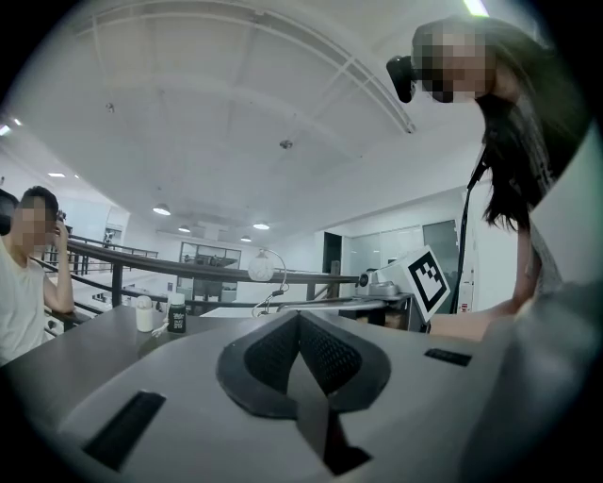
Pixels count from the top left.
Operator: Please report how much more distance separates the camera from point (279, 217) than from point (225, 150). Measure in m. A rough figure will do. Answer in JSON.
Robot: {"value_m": 2.8}
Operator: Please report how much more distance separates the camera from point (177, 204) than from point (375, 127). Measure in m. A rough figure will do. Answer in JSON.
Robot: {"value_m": 2.0}
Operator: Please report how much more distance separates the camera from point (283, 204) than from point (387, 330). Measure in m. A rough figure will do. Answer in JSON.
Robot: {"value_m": 4.7}
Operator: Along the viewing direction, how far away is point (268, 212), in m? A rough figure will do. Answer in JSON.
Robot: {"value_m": 5.2}
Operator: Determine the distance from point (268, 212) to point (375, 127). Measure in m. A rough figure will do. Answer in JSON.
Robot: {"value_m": 4.2}
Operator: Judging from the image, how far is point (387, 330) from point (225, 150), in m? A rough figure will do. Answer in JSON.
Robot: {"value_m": 3.8}
